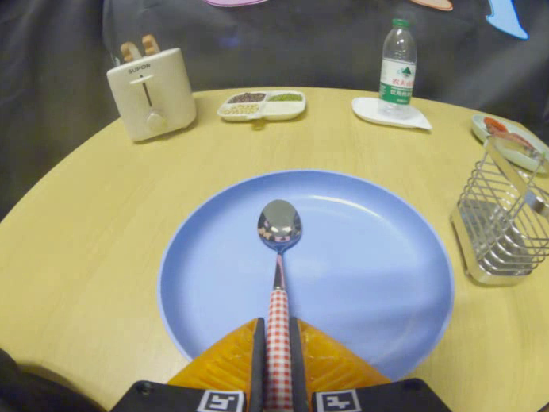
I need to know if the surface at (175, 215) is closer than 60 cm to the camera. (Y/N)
Y
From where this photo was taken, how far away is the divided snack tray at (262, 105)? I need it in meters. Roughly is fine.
0.45
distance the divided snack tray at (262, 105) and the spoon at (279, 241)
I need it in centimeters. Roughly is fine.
35
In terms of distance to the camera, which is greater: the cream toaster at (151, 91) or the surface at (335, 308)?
cream toaster at (151, 91)
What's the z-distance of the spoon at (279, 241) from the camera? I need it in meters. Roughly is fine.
0.21
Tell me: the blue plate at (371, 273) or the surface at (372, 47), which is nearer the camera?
blue plate at (371, 273)
